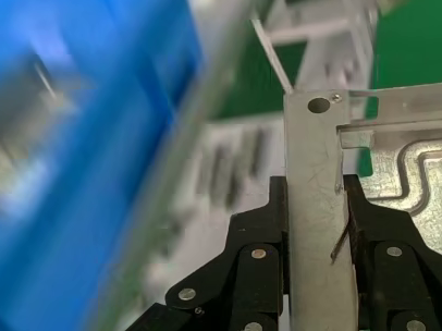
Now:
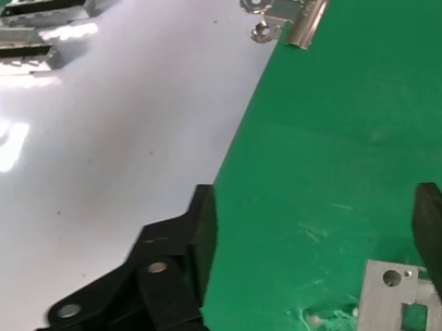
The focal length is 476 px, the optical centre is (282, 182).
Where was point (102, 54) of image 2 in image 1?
hidden
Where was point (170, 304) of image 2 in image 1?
on the gripper
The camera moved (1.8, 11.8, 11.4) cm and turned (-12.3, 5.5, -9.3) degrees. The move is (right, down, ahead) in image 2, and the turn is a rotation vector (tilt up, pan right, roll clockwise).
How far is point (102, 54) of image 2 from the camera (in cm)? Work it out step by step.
In image 1: hidden, so can't triangulate
Depth by eye ~ 54.4 cm
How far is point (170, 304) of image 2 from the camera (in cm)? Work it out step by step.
In image 1: it moves with the camera, so can't triangulate
Depth by eye ~ 10.6 cm
